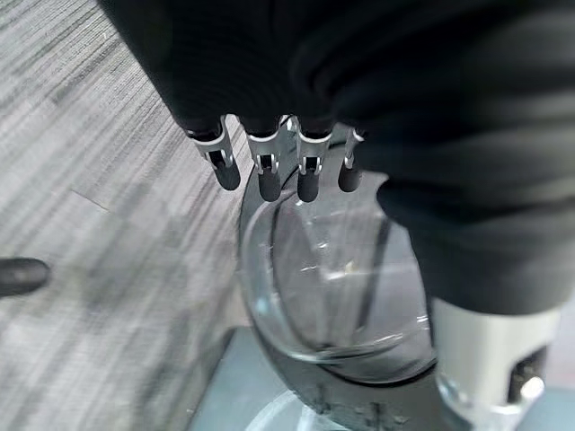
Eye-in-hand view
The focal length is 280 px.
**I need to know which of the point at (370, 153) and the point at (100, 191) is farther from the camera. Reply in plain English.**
The point at (100, 191), by depth.

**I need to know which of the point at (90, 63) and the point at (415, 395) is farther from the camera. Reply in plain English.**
The point at (90, 63), by depth.

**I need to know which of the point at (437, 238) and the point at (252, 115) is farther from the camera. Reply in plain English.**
The point at (252, 115), by depth.

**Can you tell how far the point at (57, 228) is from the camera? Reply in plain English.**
Roughly 0.485m from the viewpoint.

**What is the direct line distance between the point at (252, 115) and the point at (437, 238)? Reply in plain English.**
Straight line: 0.066m.

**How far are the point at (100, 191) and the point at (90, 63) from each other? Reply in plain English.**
Somewhere around 0.251m.

